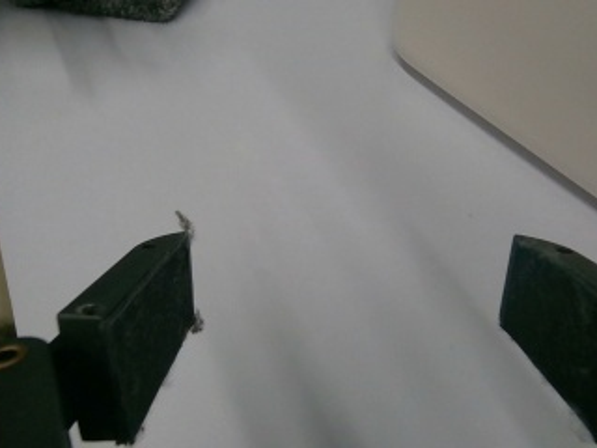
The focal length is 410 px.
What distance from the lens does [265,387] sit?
17.5 centimetres

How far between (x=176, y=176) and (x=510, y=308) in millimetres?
193

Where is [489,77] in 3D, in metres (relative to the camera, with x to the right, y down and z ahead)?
(0.108, -0.083, 0.226)

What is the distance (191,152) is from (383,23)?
0.18 m

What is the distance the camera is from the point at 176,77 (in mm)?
282

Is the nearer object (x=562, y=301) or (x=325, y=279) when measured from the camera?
(x=562, y=301)

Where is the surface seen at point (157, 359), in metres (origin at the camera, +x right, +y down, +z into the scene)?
(-0.028, 0.027, 0.080)

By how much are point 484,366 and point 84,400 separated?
161 millimetres

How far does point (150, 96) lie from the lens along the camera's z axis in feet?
0.90

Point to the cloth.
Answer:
[99, 8]

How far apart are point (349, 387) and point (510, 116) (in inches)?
6.91

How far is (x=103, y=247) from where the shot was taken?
0.704 feet

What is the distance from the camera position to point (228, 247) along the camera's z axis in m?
0.21

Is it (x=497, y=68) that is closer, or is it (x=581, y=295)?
(x=581, y=295)

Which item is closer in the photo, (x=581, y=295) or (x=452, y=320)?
(x=581, y=295)

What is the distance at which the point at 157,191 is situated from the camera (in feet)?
0.76

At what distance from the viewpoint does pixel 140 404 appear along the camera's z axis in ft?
0.24

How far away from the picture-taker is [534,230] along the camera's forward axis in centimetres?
20.7
